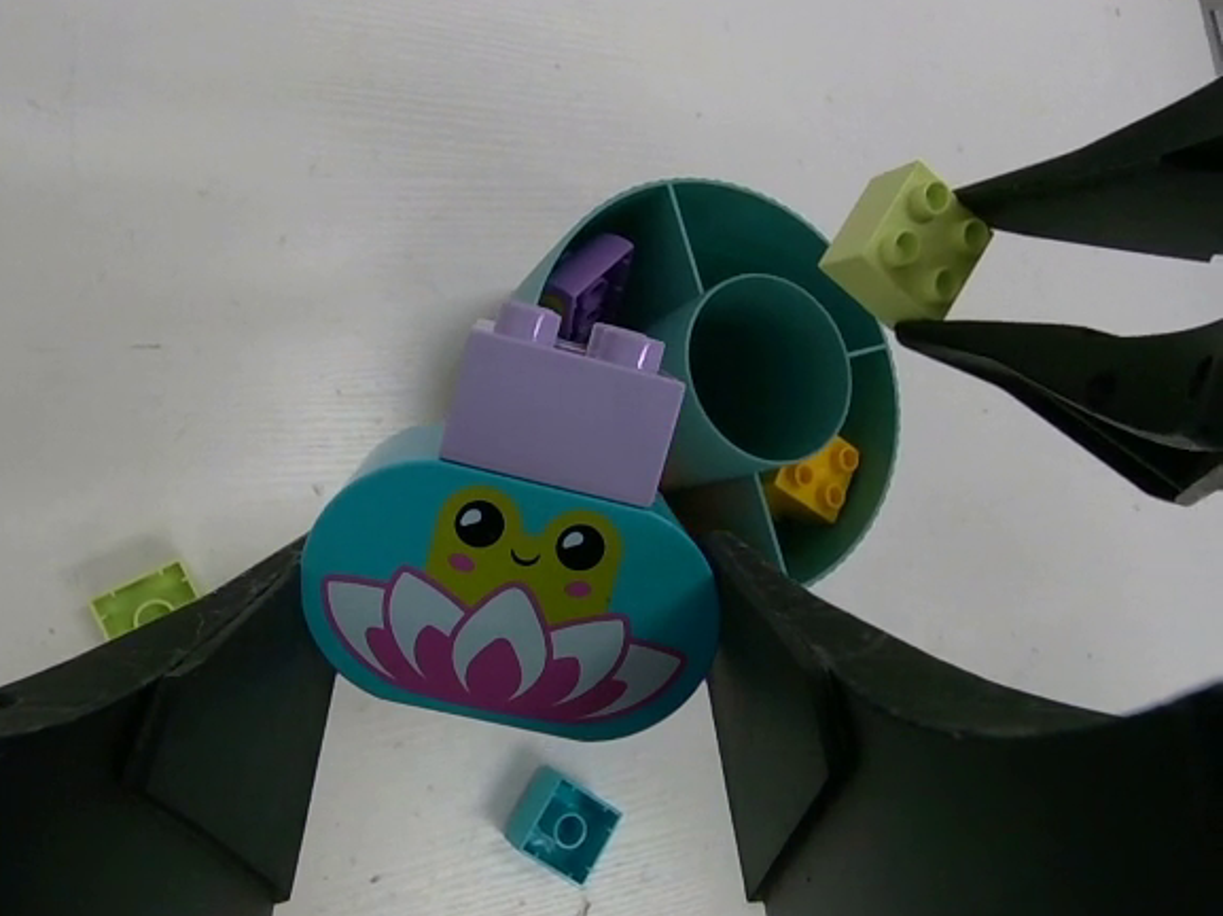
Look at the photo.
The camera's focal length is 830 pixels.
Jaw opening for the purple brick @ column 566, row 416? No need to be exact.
0.02m

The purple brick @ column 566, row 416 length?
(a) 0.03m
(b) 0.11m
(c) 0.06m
a

